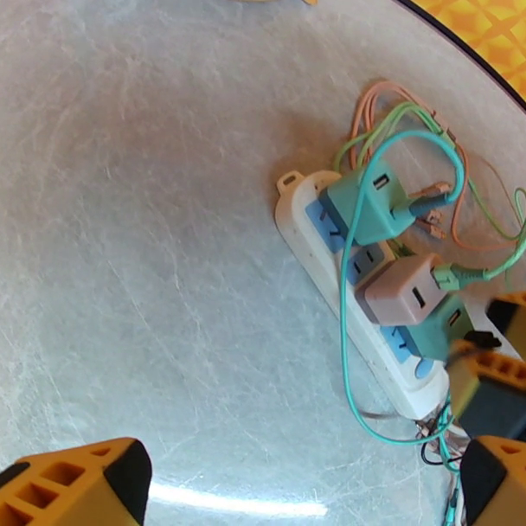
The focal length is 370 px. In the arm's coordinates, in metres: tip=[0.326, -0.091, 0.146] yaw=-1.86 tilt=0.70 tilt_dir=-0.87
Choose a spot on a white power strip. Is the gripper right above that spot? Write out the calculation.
White power strip: at (413, 382)
Where the gripper would land: (207, 374)
Offset right in the picture ≈ 0.135 m
Offset up in the picture ≈ -0.012 m
Picture right, in the arm's axes = (cos(yaw), sin(yaw)) = (cos(-1.86), sin(-1.86)) = (-0.285, -0.958)
Picture up, in the arm's axes = (-sin(yaw), cos(yaw)) = (0.958, -0.285)
Move = offset right × picture right + offset up × picture up = 0.135 × (-0.285, -0.958) + (-0.012) × (0.958, -0.285) = (-0.050, -0.126) m
Target = tip + move = (0.326, -0.091) + (-0.050, -0.126) = (0.276, -0.217) m
Distance to move = √((-0.050)² + (-0.126)²) = 0.136 m
Lined up (within 0.02 m)? 0.136 ≥ 0.02, so no
